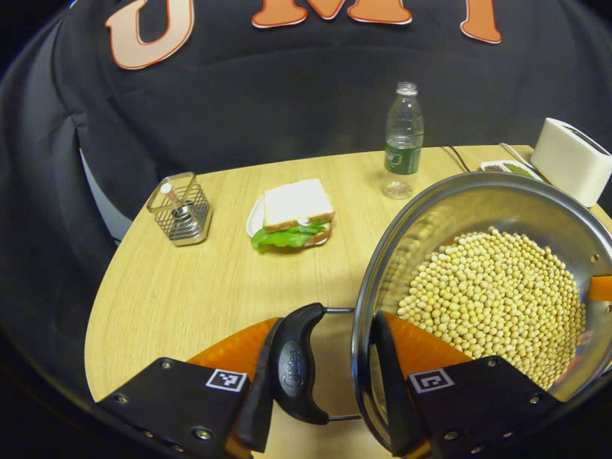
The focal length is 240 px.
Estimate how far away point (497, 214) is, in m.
0.196
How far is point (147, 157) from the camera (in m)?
0.579
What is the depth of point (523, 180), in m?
0.172
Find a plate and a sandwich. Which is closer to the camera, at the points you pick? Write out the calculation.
Plate: at (256, 217), depth ≈ 40.5 cm
Sandwich: at (297, 226), depth ≈ 33.4 cm
Compare the depths: 33.4 < 40.5
Closer to the camera: sandwich
